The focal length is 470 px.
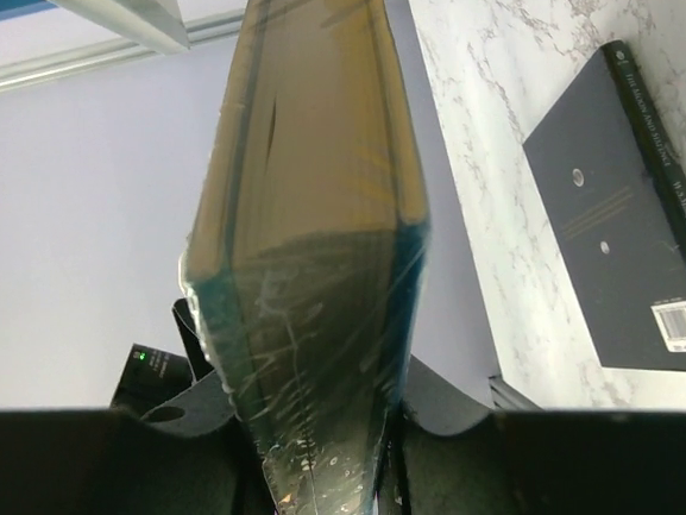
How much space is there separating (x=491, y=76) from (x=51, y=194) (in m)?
0.750

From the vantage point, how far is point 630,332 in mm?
351

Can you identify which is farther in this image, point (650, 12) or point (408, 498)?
point (650, 12)

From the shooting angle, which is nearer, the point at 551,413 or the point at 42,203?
the point at 551,413

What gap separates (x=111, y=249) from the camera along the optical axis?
815 mm

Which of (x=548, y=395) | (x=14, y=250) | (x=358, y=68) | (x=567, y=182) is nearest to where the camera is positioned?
(x=358, y=68)

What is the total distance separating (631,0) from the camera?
29.4cm

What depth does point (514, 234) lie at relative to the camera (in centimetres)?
57.2

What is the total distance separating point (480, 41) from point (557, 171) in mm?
218

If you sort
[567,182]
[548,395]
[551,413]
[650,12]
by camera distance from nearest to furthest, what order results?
1. [551,413]
2. [650,12]
3. [567,182]
4. [548,395]

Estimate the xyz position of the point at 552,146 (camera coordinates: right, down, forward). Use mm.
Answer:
(179, -95, 399)

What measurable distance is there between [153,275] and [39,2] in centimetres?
59.4

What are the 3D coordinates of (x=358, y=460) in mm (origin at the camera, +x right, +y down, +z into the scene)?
(3, 36, 84)

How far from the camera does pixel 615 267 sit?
0.347m

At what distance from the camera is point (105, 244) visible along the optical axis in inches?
32.06

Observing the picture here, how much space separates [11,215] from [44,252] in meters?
0.089

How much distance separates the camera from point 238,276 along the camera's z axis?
5.0cm

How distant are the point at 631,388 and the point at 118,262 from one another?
0.775 meters

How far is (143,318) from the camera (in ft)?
2.682

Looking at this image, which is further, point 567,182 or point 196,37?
point 196,37

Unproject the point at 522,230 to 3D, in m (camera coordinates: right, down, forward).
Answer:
(0.209, -0.032, 0.546)

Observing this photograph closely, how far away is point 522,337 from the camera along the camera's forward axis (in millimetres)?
630

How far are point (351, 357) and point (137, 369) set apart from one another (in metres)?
0.335
